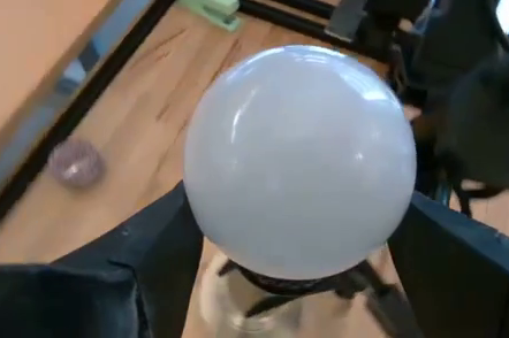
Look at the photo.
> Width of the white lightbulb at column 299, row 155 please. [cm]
5.2 centimeters.
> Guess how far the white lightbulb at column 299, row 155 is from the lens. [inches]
3.0 inches.
